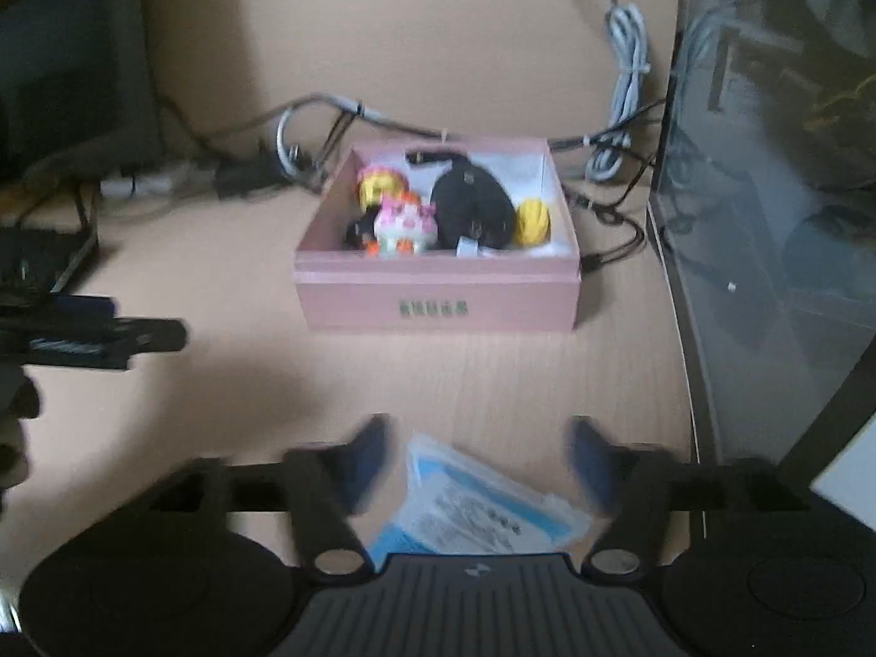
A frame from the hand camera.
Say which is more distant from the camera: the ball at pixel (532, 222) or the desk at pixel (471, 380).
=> The farther one is the ball.
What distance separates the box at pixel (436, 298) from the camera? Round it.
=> 31 centimeters, roughly.
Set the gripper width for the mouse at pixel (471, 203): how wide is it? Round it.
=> It's about 6 centimeters across.
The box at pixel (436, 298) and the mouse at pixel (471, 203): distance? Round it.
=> Approximately 9 centimeters.
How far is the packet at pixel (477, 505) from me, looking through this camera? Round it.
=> The camera is 23 centimeters from the packet at pixel (477, 505).
